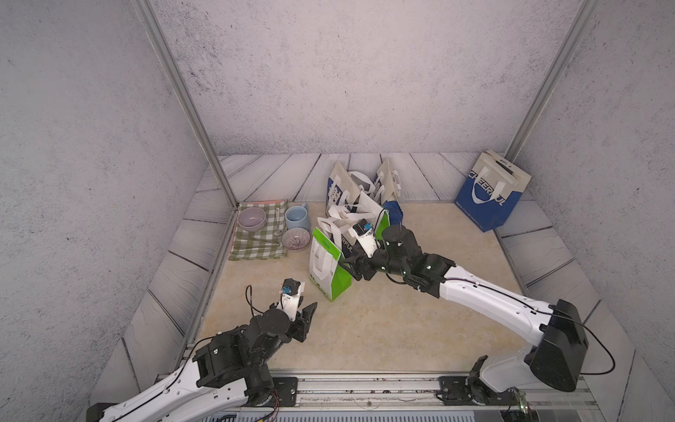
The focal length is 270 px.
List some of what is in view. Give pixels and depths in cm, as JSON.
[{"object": "blue beige takeout bag", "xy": [494, 184], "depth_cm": 99.6}, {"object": "pink patterned bowl", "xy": [297, 238], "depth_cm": 108.5}, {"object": "purple bowl", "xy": [251, 219], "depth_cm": 113.0}, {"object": "back left blue bag", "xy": [341, 189], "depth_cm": 102.0}, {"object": "green checkered cloth", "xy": [267, 242], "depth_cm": 109.0}, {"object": "blue mug", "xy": [296, 216], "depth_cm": 112.4}]
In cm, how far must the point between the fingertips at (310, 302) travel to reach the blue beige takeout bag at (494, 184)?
79.6
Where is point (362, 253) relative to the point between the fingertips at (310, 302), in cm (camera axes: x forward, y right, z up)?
-4.8, 13.6, 13.8
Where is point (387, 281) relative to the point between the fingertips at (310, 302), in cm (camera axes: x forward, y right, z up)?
-1.7, 20.3, 6.1
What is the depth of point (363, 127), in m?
1.00
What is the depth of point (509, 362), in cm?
54.7
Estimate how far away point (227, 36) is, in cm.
77.7
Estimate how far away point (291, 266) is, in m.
1.02
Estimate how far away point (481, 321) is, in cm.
88.2
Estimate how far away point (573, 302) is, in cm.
80.8
